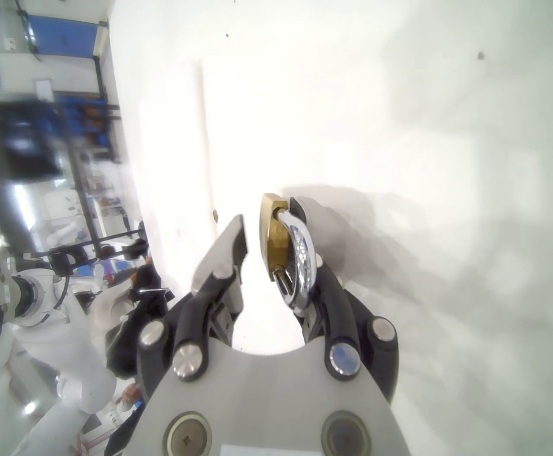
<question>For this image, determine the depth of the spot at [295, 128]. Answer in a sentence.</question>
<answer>It's about 0.115 metres away.</answer>
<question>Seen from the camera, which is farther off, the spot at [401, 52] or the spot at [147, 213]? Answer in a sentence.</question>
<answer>The spot at [147, 213] is the farther one.</answer>
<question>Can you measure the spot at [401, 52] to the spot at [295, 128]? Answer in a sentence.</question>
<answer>The distance is about 0.056 metres.</answer>
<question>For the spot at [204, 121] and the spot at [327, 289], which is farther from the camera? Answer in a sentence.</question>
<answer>The spot at [204, 121] is the more distant one.</answer>
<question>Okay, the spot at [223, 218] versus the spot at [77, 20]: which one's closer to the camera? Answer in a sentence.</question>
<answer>The spot at [223, 218] is closer to the camera.</answer>
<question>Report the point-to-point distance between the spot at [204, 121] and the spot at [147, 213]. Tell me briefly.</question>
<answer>Close to 0.360 metres.</answer>
